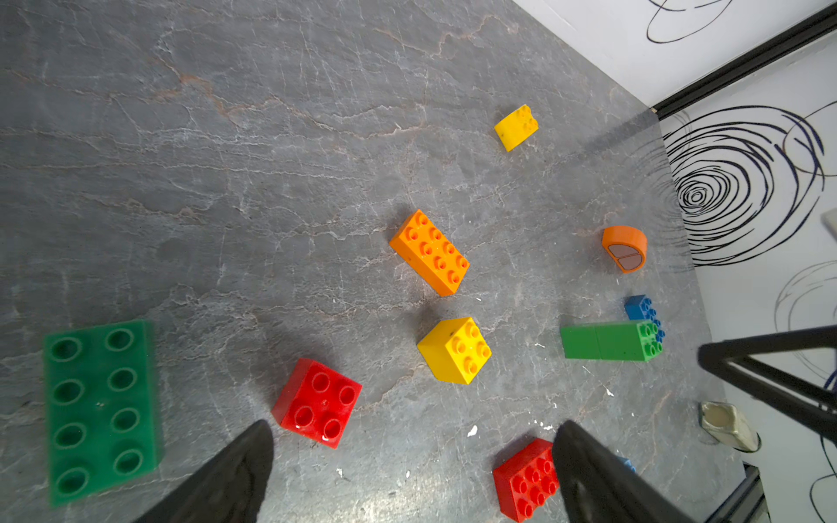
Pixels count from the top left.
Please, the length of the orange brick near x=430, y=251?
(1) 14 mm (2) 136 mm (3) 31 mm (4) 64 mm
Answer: (4) 64 mm
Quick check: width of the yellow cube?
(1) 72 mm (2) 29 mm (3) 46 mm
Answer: (3) 46 mm
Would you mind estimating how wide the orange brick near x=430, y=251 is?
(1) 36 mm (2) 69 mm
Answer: (1) 36 mm
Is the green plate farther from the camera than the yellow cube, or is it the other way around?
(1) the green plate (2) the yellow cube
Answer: (2) the yellow cube
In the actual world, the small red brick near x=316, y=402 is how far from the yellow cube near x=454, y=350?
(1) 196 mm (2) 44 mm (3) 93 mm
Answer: (3) 93 mm
